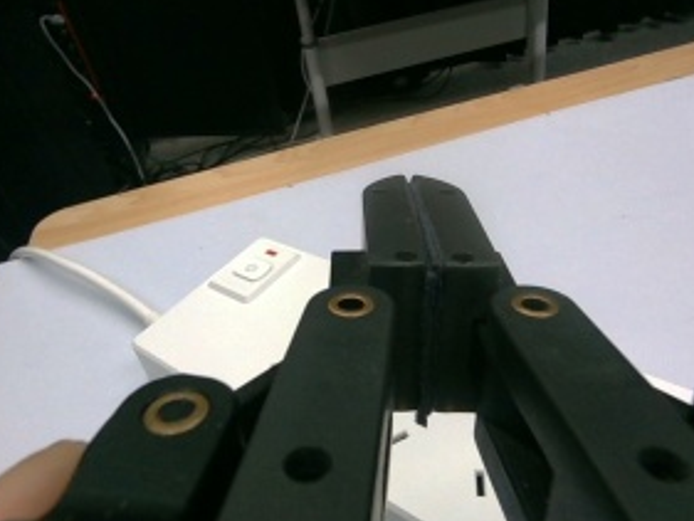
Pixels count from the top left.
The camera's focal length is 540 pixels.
What distance separates the point at <564, 374> from the camera? 0.063 m.
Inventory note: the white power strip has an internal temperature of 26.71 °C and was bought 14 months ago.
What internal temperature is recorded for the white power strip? 26.71 °C
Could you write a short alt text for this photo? A black robotic gripper reaches over a white power strip on a pale tabletop.
I need the depth offset of the point at <149, 156> relative to the white power strip at <255, 309>, please. 1.778 m.
Distance to the point at <359, 196> exceeds distance to the point at <391, 218> by how much? 0.254 m.
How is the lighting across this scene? The tabletop is fairly bright, while the background behind it is very dark.
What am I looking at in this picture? It shows a closed black gripper with brass-coloured rings at its joints, above a white power strip with a switch and a cord, on a light table with a wooden edge.
What distance separates the point at <314, 75> from the camera? 1.678 m.
